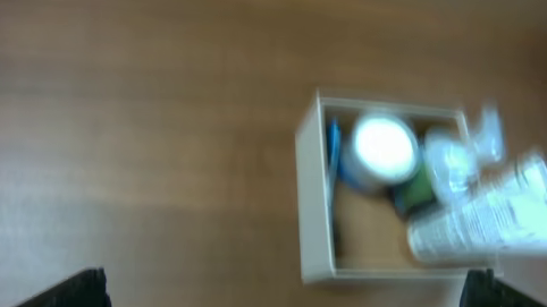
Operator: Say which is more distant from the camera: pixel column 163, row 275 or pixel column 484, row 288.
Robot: pixel column 163, row 275
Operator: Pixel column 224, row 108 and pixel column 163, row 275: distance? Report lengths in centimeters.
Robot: approximately 21.9 cm
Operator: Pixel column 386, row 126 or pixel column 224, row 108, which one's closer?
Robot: pixel column 386, row 126
